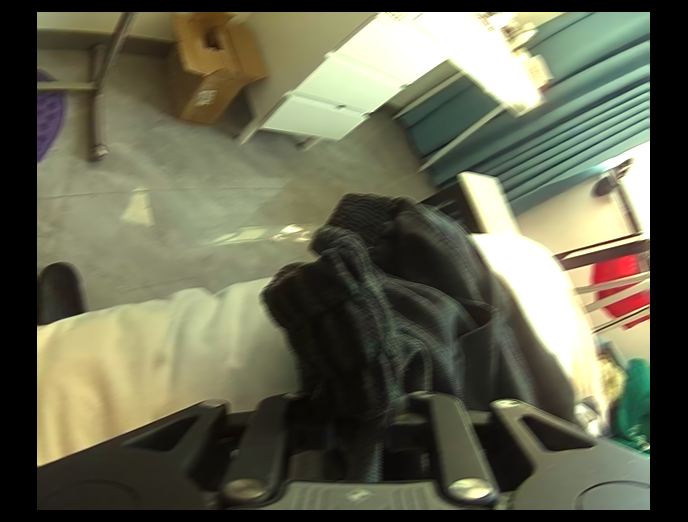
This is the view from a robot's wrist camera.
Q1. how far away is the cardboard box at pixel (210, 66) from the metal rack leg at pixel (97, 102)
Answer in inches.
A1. 13.4 inches.

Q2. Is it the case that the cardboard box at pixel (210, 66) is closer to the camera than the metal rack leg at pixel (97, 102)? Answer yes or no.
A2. No.

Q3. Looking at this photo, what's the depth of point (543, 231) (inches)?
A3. 72.4 inches.

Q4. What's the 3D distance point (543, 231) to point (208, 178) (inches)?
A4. 64.8 inches.

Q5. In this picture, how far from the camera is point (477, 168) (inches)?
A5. 76.4 inches.

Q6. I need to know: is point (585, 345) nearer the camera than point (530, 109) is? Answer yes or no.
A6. Yes.

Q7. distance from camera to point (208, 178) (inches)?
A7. 42.0 inches.

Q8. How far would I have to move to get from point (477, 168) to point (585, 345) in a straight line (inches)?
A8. 55.6 inches.

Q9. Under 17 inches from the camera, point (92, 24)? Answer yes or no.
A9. No.

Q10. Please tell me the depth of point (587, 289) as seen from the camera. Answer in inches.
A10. 47.6 inches.

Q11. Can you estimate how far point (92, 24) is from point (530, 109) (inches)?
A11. 73.1 inches.

